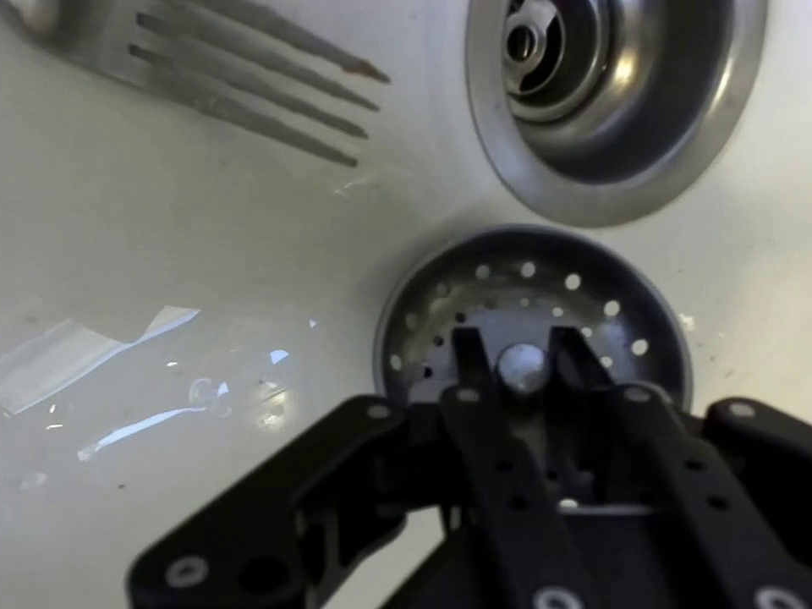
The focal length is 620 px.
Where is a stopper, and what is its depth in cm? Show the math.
Position in the image: (523, 365)
Endpoints: (532, 391), (535, 226)
Span in the image = √((535 − 532)² + (391 − 226)²) = 165 px
Real span ≈ 4.7 cm
Distance = focal length × real span ÷ span in the image = 620 × 4.7 ÷ 165 = 17.7 cm
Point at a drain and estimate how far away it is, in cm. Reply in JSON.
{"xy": [598, 204], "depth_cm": 20.2}
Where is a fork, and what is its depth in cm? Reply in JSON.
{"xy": [250, 84], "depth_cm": 14.4}
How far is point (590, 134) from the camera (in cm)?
21.0
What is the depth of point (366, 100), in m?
0.157
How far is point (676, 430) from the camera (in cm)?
11.0
